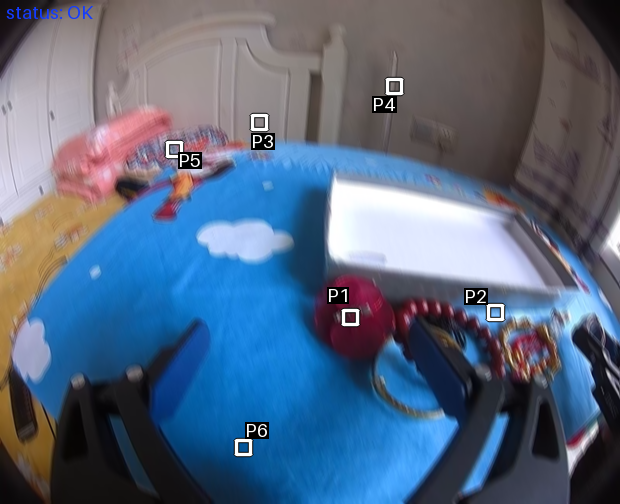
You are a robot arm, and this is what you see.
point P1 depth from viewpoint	12.1 cm
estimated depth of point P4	58.9 cm
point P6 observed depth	8.0 cm
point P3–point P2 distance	95.1 cm
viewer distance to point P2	15.1 cm
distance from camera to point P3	82.6 cm
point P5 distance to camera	54.9 cm
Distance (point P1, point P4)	78.0 cm
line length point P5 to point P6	70.1 cm
